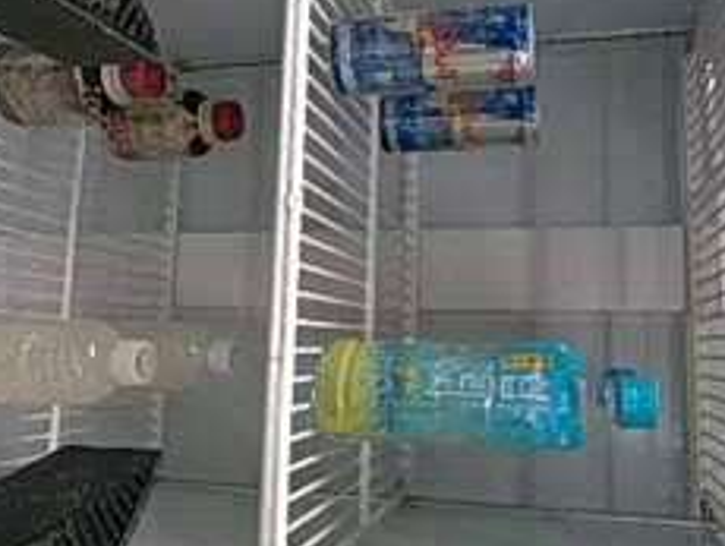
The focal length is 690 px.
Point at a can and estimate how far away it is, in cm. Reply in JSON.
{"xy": [455, 48], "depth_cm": 43.0}
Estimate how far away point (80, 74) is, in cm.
49.8
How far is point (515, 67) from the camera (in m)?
0.428
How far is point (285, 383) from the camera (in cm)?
38.1
